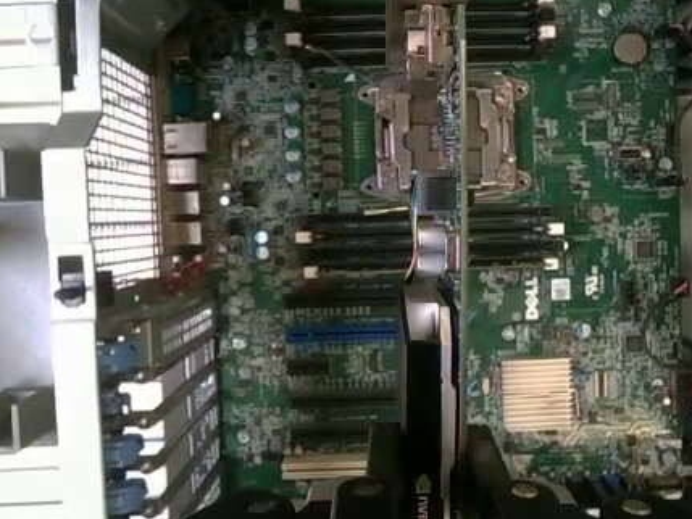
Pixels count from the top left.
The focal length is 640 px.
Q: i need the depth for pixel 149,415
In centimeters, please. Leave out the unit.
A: 29.0
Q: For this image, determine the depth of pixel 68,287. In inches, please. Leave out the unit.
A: 9.6
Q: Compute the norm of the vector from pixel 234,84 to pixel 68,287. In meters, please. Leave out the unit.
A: 0.185
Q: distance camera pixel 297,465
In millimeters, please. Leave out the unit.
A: 383
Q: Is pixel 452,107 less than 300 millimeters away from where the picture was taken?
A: Yes
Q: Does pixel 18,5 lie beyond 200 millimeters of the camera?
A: Yes
